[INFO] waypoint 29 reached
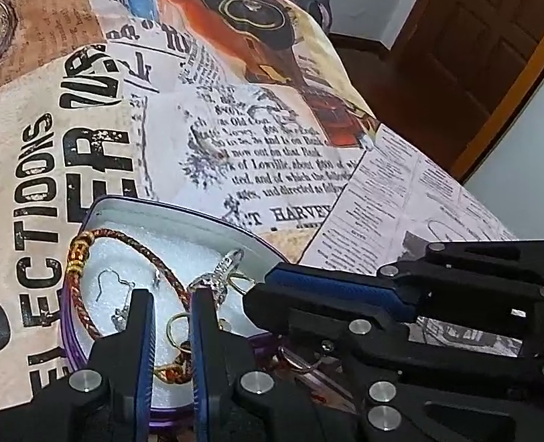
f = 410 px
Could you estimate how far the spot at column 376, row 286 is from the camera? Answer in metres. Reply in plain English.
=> Its depth is about 0.140m.
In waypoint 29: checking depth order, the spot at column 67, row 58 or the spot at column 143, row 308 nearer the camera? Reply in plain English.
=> The spot at column 143, row 308, by the look of it.
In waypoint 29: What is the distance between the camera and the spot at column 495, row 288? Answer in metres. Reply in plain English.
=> Somewhere near 0.126m.
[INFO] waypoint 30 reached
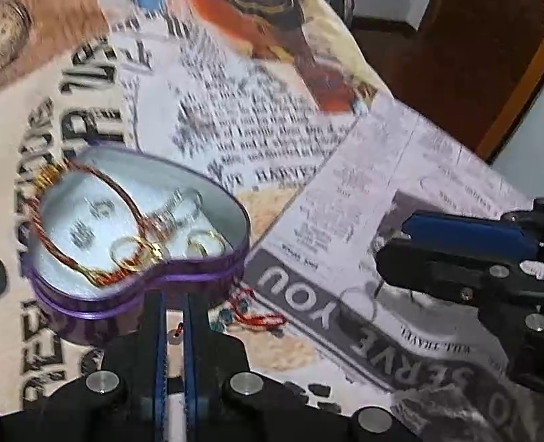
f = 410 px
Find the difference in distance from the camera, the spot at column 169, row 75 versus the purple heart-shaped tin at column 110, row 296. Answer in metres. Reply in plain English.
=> by 0.140m
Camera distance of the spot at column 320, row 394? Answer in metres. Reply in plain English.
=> I'd estimate 0.170m.
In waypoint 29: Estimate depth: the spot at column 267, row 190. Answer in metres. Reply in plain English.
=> Approximately 0.256m.
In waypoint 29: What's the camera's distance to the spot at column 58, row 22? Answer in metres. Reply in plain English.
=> Approximately 0.345m.
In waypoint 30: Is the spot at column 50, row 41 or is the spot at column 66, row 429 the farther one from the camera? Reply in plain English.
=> the spot at column 50, row 41
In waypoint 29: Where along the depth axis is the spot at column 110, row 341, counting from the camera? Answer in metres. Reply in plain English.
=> Roughly 0.090m from the viewpoint.
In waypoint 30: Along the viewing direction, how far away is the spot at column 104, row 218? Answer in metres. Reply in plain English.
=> I'd say 0.175m.
